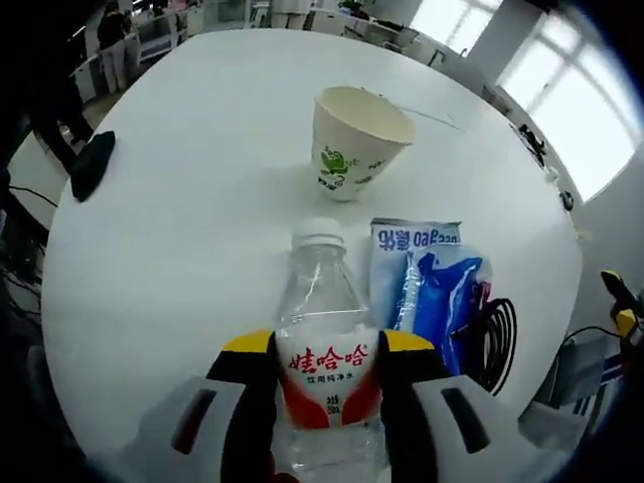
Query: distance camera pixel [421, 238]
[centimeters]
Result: 16.2
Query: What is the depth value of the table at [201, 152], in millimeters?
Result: 171
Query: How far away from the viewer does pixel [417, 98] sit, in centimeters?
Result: 36.1
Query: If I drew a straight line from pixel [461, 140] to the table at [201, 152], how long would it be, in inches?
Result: 17.2
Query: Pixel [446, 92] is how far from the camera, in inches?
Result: 19.5
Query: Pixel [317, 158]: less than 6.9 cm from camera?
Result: Nope.
